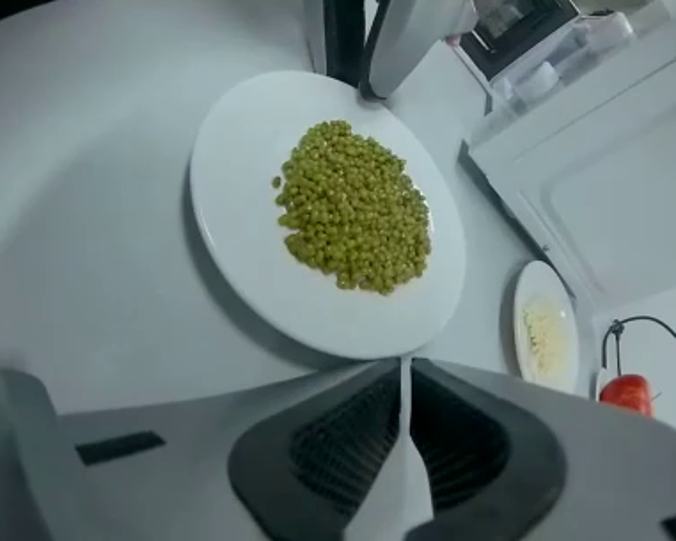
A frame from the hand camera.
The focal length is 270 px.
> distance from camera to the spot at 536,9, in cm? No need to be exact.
27 cm
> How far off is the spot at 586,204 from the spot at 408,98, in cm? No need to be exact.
20 cm
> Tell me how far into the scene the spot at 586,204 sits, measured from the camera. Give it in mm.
170 mm
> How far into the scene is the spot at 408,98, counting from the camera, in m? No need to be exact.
0.22 m
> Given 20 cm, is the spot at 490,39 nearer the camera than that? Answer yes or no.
no
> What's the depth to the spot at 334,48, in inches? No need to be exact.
5 in
